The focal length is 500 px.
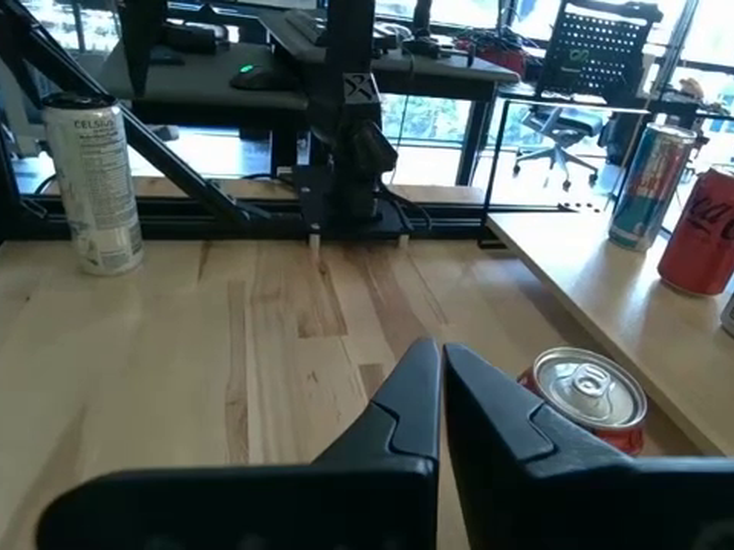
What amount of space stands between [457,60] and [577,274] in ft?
2.241

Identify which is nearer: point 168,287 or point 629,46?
point 168,287

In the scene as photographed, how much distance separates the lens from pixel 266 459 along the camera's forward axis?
1.065ft

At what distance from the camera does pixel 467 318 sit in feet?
1.588

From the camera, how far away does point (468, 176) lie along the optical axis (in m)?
2.702

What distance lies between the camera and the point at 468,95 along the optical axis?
3.290ft

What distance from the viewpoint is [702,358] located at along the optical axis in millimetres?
387

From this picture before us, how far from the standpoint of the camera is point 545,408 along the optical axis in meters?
0.069

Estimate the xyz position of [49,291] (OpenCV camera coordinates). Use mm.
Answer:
(-279, 14, 455)

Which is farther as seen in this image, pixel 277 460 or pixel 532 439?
pixel 277 460

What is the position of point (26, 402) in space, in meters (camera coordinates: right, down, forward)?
(-0.228, 0.086, 0.347)

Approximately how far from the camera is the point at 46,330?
409mm

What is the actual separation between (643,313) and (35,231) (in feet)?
1.974

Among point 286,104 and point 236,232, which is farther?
point 286,104

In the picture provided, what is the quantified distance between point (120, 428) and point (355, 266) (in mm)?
284

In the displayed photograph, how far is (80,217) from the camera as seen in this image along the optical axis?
0.446m

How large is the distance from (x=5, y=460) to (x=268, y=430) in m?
0.152

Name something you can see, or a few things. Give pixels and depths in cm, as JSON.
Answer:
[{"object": "red shelf can", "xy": [713, 229], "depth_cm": 43.7}]
